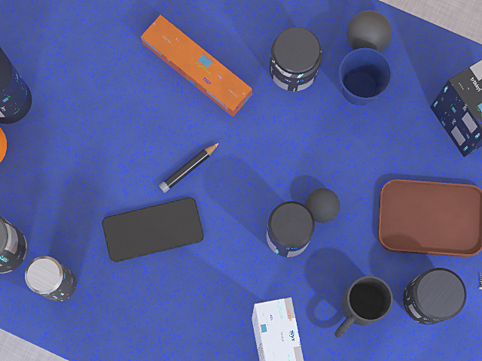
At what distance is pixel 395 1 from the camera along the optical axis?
8.011ft

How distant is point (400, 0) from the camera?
2442 mm

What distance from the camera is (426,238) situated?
1629mm

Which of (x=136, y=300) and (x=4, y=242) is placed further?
(x=136, y=300)

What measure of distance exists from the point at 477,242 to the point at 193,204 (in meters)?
0.435

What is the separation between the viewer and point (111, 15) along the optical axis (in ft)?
5.576

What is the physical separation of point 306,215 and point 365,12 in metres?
0.346

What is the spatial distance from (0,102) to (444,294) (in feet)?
2.269

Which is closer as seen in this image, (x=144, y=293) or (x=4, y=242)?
(x=4, y=242)

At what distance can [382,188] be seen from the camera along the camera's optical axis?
1629mm

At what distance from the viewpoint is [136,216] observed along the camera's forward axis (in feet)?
5.345

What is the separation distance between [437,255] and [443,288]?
4.97 inches

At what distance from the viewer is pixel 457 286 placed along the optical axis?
59.37 inches

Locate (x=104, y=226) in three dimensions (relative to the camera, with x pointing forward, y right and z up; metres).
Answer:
(1.626, -0.207, -0.069)

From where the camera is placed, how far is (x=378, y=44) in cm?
163.3

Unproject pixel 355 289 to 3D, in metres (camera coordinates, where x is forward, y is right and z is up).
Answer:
(1.613, 0.172, -0.165)

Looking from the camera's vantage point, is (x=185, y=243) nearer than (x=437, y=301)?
No

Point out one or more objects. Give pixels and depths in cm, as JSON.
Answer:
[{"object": "can", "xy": [434, 296], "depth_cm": 150.5}, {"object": "phone", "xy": [152, 229], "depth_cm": 162.5}]
